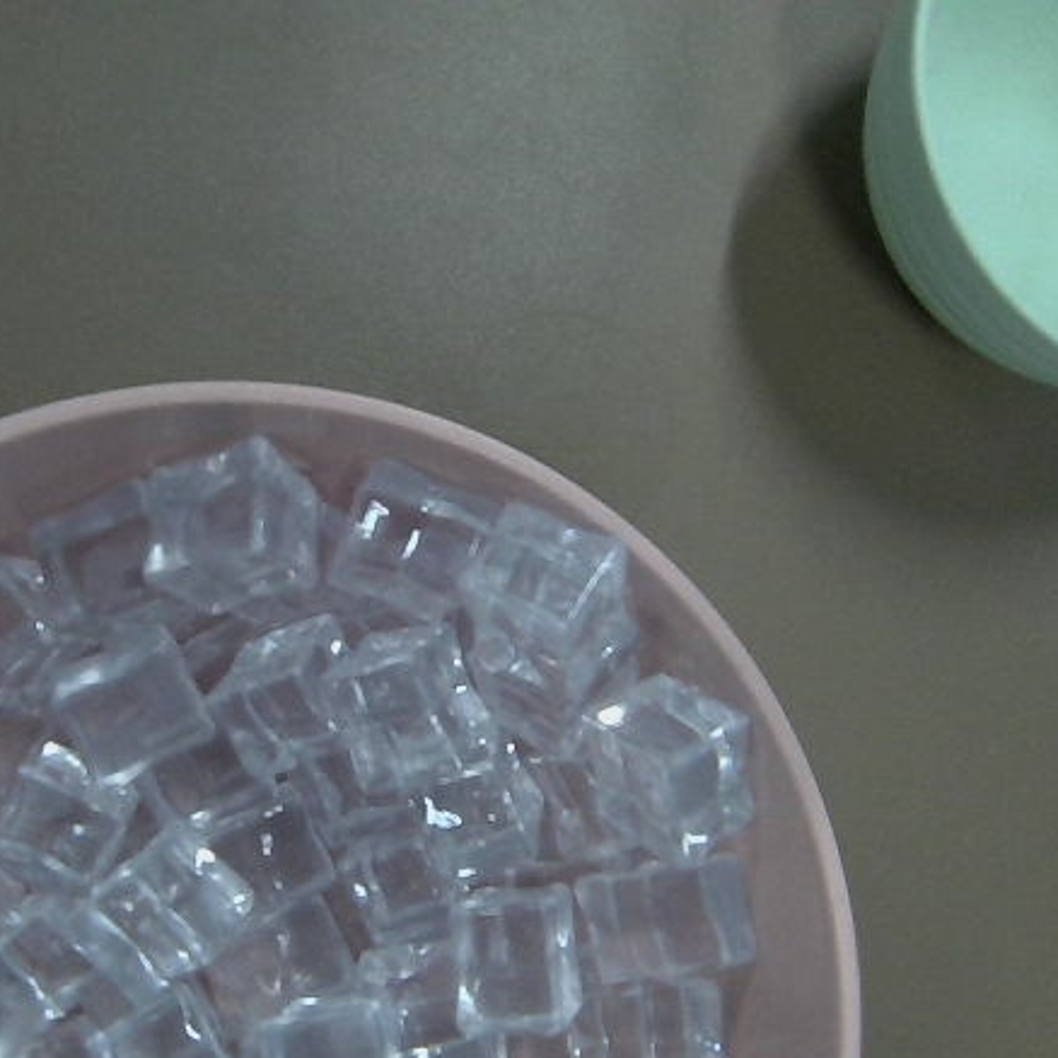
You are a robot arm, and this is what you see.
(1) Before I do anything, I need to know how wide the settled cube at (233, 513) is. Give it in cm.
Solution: 3.0 centimetres
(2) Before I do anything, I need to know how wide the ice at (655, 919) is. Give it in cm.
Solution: 2.1 centimetres
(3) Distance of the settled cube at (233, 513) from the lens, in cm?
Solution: 18.7 centimetres
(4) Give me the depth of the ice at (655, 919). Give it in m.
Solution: 0.207 metres
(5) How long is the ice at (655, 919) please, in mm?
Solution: 30 millimetres
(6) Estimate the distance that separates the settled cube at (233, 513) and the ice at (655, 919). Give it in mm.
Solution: 108 millimetres
